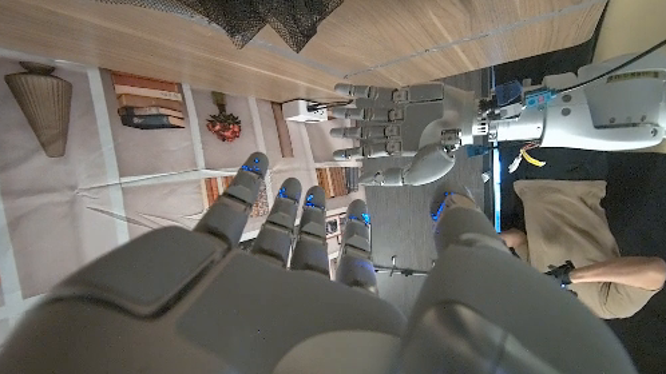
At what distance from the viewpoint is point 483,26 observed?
51.6 cm

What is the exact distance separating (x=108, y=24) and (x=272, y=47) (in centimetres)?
22.9

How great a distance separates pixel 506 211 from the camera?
198.7 centimetres

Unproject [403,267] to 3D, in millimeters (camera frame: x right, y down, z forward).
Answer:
(533, 571, 2230)

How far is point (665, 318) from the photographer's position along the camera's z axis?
1.619m

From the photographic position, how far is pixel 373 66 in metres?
0.663

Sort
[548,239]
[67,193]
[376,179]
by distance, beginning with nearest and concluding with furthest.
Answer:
[376,179]
[67,193]
[548,239]

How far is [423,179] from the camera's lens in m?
0.388

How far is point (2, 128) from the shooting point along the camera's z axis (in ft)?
1.425

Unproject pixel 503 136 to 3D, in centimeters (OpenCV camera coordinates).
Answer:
(20.9, -5.6, 36.8)

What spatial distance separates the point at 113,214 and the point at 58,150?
0.124 m

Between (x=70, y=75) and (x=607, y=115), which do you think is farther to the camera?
(x=70, y=75)

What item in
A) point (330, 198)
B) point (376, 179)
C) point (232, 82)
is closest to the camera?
point (376, 179)

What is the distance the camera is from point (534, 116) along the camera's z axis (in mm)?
341

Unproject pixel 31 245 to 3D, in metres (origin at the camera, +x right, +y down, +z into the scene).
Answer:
(-0.467, 0.084, 0.452)

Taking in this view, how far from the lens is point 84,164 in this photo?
508mm

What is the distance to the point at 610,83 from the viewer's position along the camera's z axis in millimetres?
305

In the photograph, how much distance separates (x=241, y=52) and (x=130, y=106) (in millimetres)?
239

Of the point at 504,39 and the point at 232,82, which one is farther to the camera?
the point at 232,82

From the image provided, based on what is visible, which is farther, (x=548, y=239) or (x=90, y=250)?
(x=548, y=239)

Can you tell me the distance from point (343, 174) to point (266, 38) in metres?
0.687

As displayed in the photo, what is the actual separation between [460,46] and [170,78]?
0.586 m

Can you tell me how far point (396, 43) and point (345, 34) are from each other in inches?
4.38
